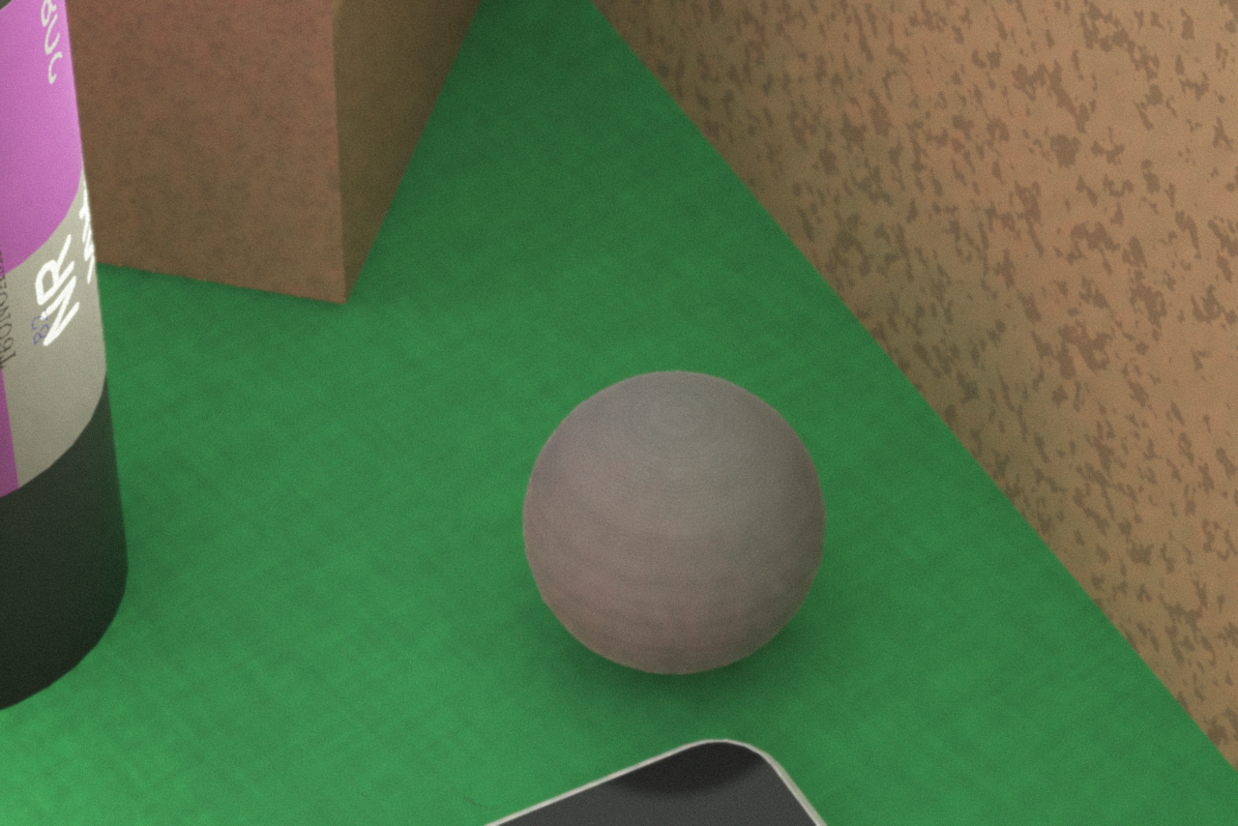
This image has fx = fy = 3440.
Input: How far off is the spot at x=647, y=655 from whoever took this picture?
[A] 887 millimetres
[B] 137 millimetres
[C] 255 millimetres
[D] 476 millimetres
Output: D
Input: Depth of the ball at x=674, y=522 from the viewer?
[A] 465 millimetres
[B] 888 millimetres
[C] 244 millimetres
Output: A
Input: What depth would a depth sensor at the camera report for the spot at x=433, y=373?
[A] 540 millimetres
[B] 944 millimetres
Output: A
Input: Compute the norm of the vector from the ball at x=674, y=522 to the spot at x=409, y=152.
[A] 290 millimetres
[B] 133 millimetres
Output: B
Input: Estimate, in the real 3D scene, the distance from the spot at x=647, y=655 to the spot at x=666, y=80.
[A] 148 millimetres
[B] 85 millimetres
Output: A
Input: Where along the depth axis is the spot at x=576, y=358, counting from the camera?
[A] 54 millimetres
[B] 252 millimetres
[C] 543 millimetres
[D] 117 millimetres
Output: C
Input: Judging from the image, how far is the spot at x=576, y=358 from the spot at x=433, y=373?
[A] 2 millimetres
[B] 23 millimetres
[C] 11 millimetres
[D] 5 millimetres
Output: B
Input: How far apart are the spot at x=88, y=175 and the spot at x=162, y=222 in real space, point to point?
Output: 14 millimetres.
